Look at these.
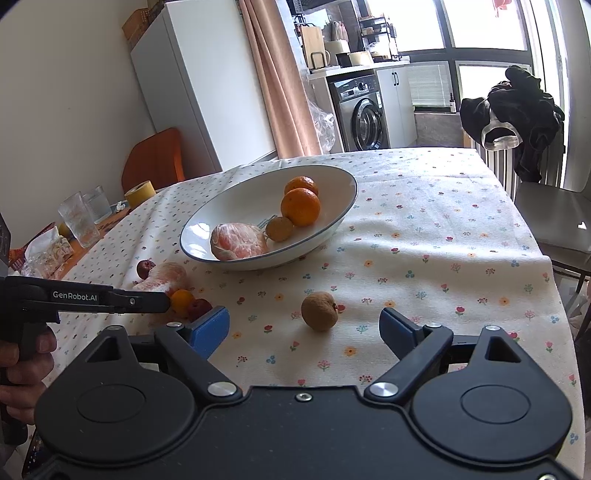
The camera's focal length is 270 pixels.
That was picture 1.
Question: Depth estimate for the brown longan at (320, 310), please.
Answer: The camera is 18.3 cm from the brown longan at (320, 310).

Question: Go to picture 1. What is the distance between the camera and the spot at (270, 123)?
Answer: About 124.3 cm.

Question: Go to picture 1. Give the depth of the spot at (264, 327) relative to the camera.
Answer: 20.6 cm, roughly.

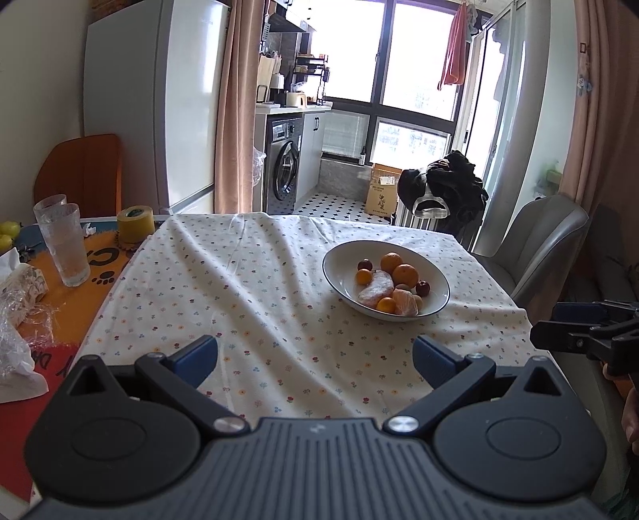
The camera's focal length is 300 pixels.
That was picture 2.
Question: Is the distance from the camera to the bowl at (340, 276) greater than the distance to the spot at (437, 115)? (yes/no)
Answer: No.

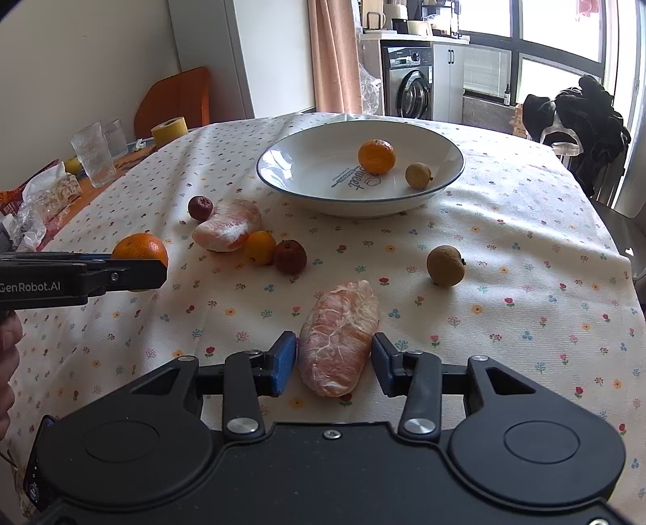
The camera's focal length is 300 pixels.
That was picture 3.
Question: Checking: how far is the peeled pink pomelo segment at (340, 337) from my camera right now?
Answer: I'd estimate 13.2 cm.

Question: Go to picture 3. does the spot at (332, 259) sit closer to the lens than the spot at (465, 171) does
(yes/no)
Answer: Yes.

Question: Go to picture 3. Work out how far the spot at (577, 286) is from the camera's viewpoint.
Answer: It's 17.8 cm away.

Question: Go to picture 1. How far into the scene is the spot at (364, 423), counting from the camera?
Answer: The depth is 4.6 cm.

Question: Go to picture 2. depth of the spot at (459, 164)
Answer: Approximately 127.3 cm.

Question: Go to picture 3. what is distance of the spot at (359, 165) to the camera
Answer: Estimated at 33.1 cm.

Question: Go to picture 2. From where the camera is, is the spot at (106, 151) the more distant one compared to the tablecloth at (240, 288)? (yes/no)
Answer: Yes.

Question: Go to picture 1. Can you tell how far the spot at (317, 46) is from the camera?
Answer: Somewhere near 144.5 cm.

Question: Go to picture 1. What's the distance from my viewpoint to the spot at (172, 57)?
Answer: I'd estimate 85.9 cm.

